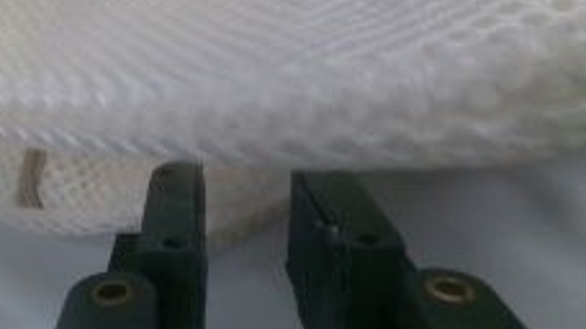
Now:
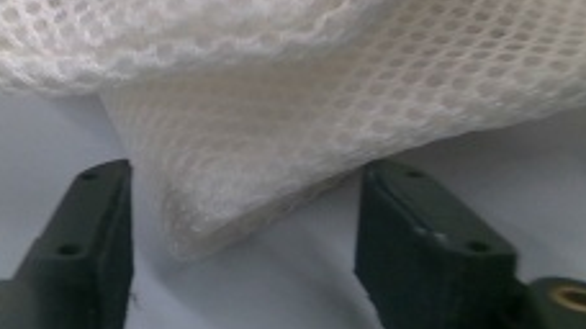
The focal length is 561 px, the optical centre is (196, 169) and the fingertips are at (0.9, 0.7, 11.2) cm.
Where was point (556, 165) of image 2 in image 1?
[478, 184]
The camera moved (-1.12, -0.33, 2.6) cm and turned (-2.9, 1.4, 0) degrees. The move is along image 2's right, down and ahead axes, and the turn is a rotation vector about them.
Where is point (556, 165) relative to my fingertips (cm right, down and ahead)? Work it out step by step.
Match in image 1: (478, 184)
Lens distortion: small
Corrected for the turn = (478, 184) rotated by (2.9, -1.4, 0) degrees = (461, 156)
Parallax in x = 461 - 556 = -95 px
Pixels from centre = 461 - 196 = 265 px
Depth = (focal length * move right - pixels from centre * move ahead) / parallax = (561 * (-1.12) - 265 * 2.6) / (-95) = (-628.32 - 689) / (-95) = -1317.32 / (-95) = 13.9 cm
Right of the camera = (x - centre x) * depth / focal length = (556 - 196) * 13.9 / 561 = 8.9 cm
Down from the camera = (y - centre y) * depth / focal length = (165 - 169) * 13.9 / 561 = -0.1 cm
From the fingertips = (right, down, depth) - fingertips = (8.9, -0.1, 13.9) - (0.9, 0.7, 11.2) = (8.0, -0.8, 2.7) cm
Between the fingers? no
